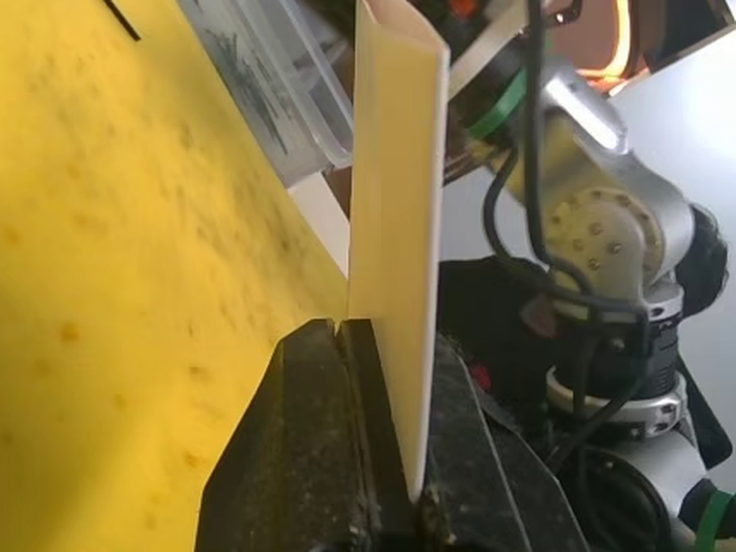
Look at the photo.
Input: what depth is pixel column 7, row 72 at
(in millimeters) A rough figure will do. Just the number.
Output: 202
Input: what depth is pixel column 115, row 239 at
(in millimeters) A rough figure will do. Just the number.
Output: 215
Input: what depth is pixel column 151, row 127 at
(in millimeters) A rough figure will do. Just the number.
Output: 281
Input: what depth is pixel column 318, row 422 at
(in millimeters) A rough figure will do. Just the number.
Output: 68
